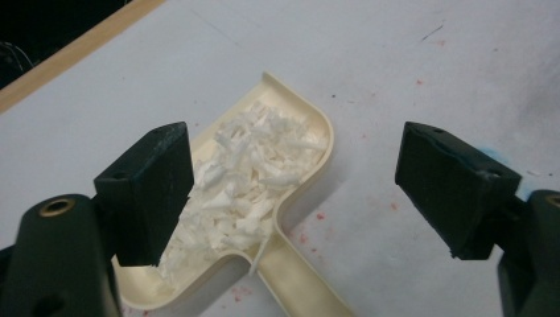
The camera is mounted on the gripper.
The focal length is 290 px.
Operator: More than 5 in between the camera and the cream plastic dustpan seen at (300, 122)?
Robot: yes
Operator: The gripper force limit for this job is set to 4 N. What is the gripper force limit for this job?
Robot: 4 N
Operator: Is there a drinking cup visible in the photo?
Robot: No, there is no drinking cup visible in the photo.
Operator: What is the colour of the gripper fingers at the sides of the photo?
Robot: Black
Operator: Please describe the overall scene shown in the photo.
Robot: A cream plastic dustpan holding a pile of white scraps rests on a pale surface marked with small reddish specks. Two dark gripper fingers extend into view from the left and right. A light brown edge of the surface is visible in the upper left corner.
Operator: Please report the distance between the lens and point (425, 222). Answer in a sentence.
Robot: The depth is 7 in.
